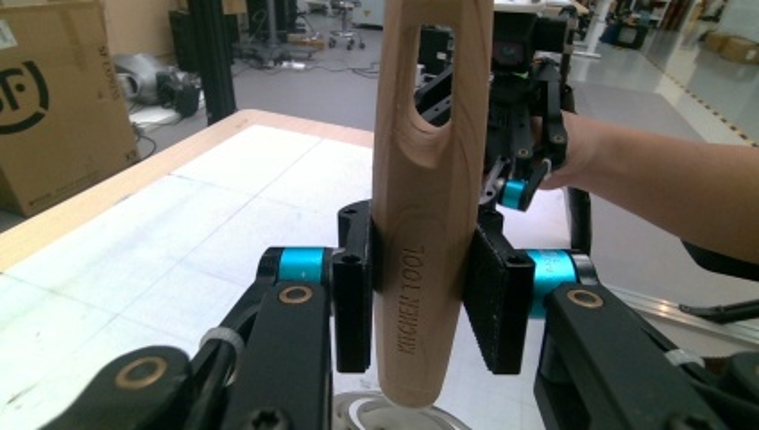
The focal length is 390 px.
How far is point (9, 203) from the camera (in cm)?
137.9
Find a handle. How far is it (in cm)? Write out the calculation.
Location: (428, 156)
Edges: (372, 198), (476, 205)
Size in pixels = sqrt((476 - 372)^2 + (205 - 198)^2) = 104 px
Real size ≈ 2.4 cm
Depth = focal length * real size / size in pixels = 390 * 2.4 / 104 = 9.0 cm
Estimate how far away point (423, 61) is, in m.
3.02
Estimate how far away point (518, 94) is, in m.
0.24
